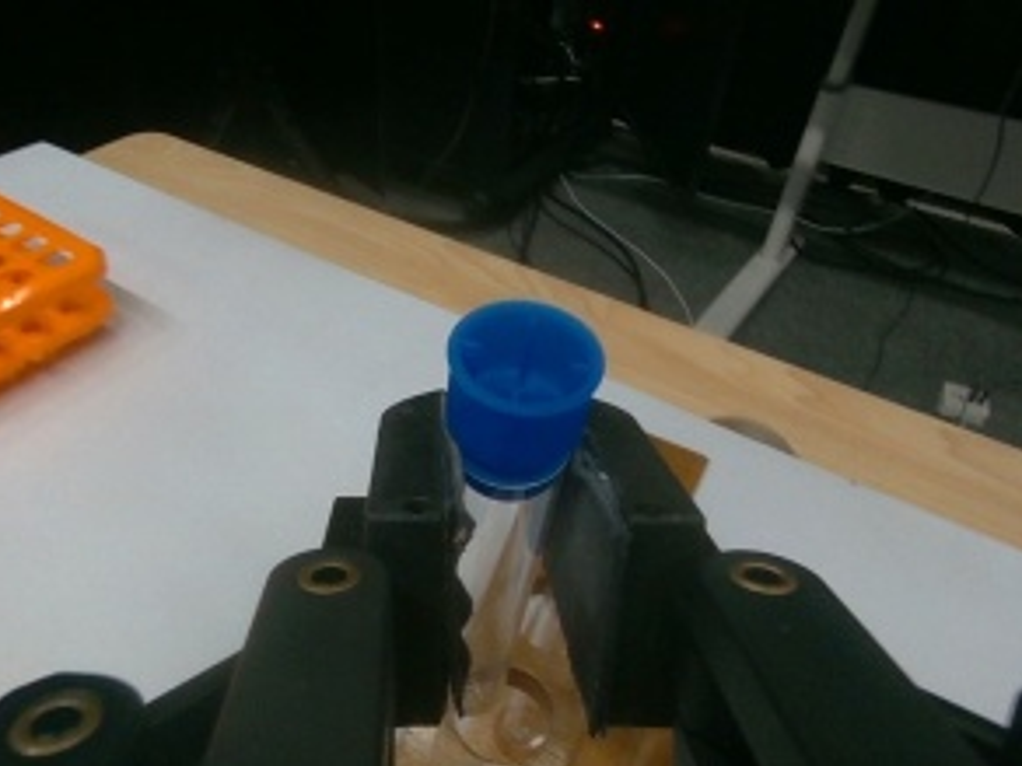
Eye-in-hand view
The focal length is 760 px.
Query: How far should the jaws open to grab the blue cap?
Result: 1.3cm
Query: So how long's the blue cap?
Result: 1.9cm
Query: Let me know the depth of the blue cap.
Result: 7.3cm
